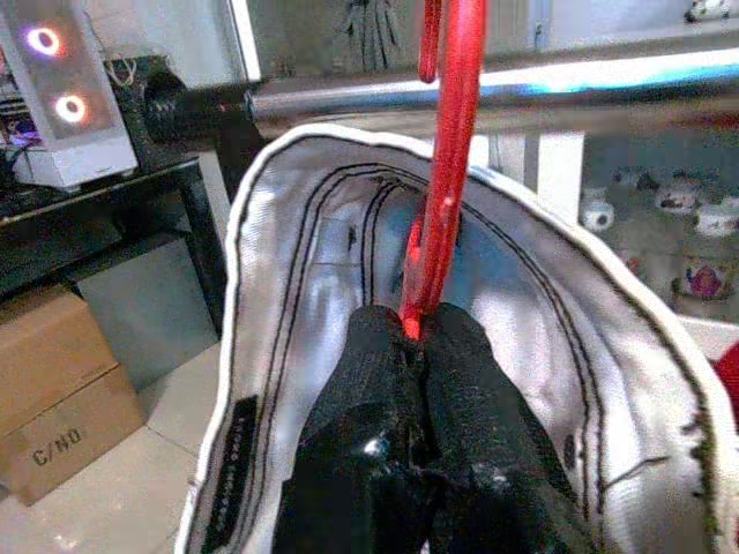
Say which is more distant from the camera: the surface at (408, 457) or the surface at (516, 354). the surface at (516, 354)
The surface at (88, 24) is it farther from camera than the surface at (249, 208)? yes
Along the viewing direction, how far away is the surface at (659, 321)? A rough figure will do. approx. 8 cm
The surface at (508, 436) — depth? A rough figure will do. approx. 6 cm
